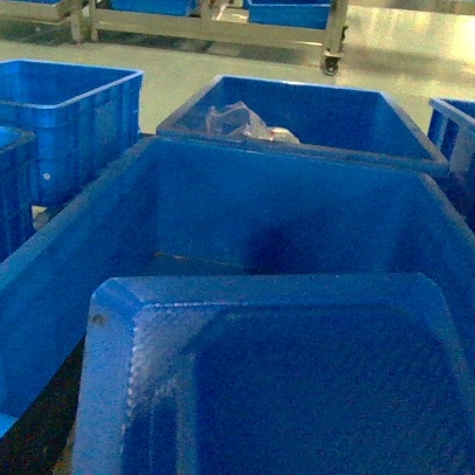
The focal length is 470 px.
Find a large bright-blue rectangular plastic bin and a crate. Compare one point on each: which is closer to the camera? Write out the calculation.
Large bright-blue rectangular plastic bin: pixel (146, 214), depth ≈ 55.3 cm
Crate: pixel (383, 138), depth ≈ 82.5 cm
Compare the depths: 55.3 < 82.5
Closer to the camera: large bright-blue rectangular plastic bin
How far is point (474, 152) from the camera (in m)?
0.713
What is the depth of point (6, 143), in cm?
51.0
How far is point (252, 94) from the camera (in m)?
0.974
